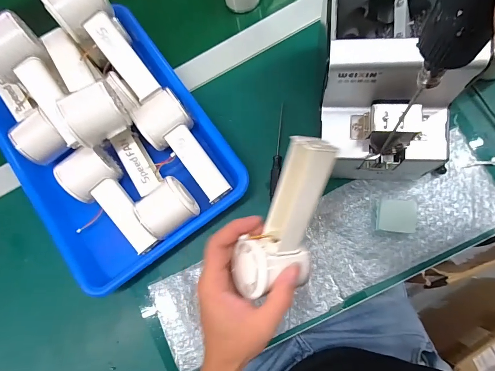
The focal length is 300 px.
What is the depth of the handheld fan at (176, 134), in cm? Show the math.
Endpoints: (145, 98), (218, 199)
Physical span ≈ 15.5 cm
Span in the image = √((218 − 145)² + (199 − 98)²) = 125 px
Depth = focal length × physical span / span in the image = 300 × 15.5 / 125 = 37.2 cm
